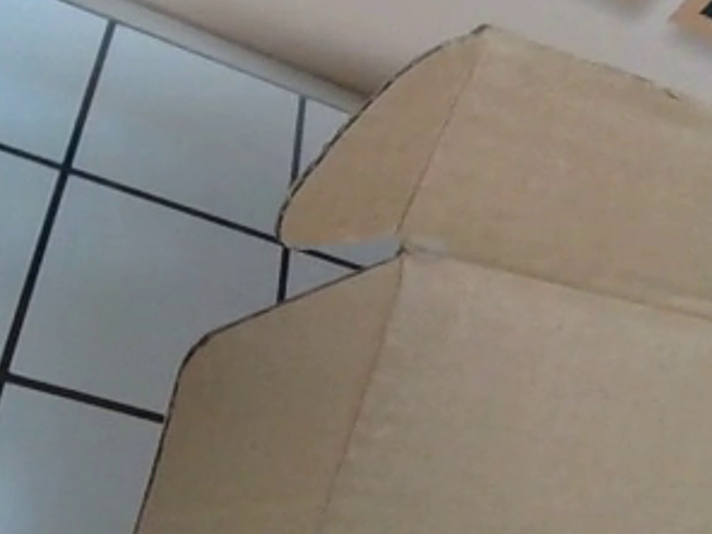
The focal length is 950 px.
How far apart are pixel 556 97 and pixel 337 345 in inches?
2.70

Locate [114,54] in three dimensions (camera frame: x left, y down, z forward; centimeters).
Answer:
(11.2, -9.9, 44.1)

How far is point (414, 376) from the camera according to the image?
0.214 meters

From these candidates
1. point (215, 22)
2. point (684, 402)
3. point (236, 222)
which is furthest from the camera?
point (215, 22)

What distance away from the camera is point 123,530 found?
319mm

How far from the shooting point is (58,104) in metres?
0.409

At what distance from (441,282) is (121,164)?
234mm

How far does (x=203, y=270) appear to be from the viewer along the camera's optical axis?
39.4 cm

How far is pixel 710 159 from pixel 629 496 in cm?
9.1

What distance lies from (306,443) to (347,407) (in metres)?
0.012

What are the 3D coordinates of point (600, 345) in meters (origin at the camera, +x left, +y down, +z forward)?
(-0.059, 0.019, 0.230)

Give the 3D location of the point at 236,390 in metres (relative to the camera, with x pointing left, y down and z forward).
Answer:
(0.025, 0.026, 0.196)

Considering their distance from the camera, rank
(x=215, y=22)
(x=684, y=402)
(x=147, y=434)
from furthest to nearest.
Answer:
(x=215, y=22) → (x=147, y=434) → (x=684, y=402)

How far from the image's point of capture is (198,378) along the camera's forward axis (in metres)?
0.191

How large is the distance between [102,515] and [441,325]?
16.4cm

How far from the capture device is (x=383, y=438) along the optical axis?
0.705ft

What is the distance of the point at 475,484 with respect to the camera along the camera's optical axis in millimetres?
228

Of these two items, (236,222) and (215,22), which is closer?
(236,222)

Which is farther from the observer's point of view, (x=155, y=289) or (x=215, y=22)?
(x=215, y=22)

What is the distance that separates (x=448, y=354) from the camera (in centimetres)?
21.6

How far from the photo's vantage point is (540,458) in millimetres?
234

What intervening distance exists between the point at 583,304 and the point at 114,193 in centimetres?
23.3

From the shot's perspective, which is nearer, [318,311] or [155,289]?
[318,311]
